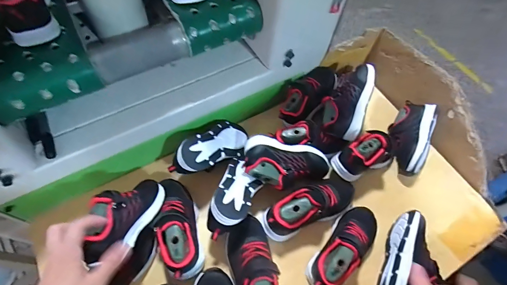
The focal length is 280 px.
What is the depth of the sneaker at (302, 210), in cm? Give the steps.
Opposite edges: (263, 227), (353, 186)
True size across the view ≈ 18.4 cm
Size in pixels = √((353 - 263)² + (227 - 186)²) = 99 px
Distance from the camera = focal length · true size / size in pixels = 280 · 18.4 / 99 = 52.0 cm
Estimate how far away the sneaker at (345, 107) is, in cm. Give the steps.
Opposite edges: (367, 63), (344, 140)
True size across the view ≈ 16.9 cm
Size in pixels = √((367 - 344)² + (140 - 63)²) = 80 px
Distance from the camera = focal length · true size / size in pixels = 280 · 16.9 / 80 = 59.1 cm
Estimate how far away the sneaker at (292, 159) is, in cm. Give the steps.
Opposite edges: (243, 151), (329, 171)
True size across the view ≈ 16.8 cm
Size in pixels = √((329 - 243)² + (171 - 151)²) = 88 px
Distance from the camera = focal length · true size / size in pixels = 280 · 16.8 / 88 = 53.5 cm
